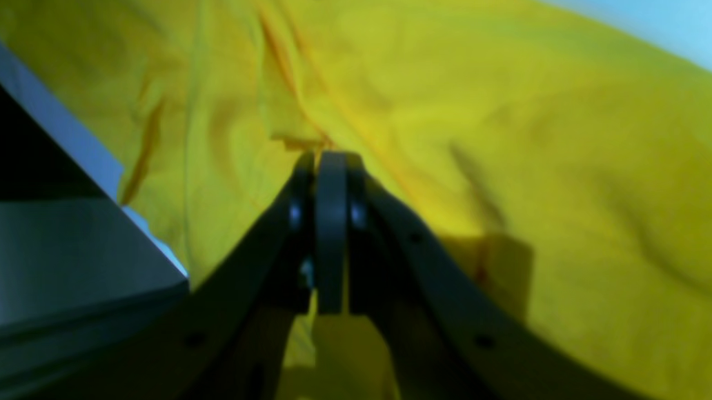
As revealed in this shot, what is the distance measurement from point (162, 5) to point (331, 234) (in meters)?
0.201

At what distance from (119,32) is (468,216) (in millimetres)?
241

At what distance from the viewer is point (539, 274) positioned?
13.0 centimetres

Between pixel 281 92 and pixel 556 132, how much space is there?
0.369 ft

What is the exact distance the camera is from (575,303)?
0.413ft

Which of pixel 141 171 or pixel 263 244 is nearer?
pixel 263 244

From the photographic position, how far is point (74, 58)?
26.0cm

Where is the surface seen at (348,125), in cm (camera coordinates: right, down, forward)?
(-0.4, -3.2, 16.2)

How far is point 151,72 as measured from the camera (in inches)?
8.75

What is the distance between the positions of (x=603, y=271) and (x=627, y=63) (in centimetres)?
6.4

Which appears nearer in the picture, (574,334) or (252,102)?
(574,334)

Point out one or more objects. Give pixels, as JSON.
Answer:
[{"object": "cloth", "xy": [299, 145]}]

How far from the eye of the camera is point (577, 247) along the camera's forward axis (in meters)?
0.124

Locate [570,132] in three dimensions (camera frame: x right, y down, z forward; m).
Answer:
(0.068, -0.021, 0.124)

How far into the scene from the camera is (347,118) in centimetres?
16.4

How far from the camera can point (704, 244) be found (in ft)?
0.353

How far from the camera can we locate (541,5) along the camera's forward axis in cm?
13.0

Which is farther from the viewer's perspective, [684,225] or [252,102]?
[252,102]
